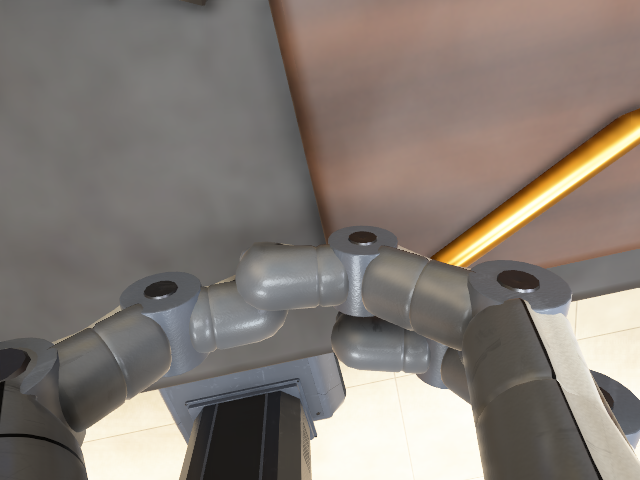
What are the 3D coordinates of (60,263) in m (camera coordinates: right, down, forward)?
(-0.106, 0.010, 0.173)

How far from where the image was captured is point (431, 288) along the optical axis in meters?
0.081

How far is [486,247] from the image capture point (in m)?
0.156

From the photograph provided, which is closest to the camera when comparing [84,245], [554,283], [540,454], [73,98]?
[540,454]

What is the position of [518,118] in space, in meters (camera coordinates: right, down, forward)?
(0.067, -0.041, 0.143)

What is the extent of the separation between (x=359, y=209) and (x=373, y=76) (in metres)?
0.046

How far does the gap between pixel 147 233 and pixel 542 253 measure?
15.7 centimetres

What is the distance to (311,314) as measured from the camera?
0.626ft

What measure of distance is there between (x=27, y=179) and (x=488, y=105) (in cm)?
16.8

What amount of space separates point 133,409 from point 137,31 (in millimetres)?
1519

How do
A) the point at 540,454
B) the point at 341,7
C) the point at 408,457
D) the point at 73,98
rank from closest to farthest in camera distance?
the point at 540,454, the point at 341,7, the point at 73,98, the point at 408,457

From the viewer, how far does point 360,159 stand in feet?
0.479

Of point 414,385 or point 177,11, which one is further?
point 414,385

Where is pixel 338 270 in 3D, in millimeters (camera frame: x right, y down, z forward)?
(4, 7, 92)

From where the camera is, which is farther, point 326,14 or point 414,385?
point 414,385

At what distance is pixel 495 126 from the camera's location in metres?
0.144

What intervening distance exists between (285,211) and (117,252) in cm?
7.1

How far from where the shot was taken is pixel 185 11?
0.137 m

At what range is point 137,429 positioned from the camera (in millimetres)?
1441

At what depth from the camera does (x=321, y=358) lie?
3.462 ft

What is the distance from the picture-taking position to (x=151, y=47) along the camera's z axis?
5.55 inches

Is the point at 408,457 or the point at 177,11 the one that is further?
the point at 408,457

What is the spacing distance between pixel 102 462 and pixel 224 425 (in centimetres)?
84.7
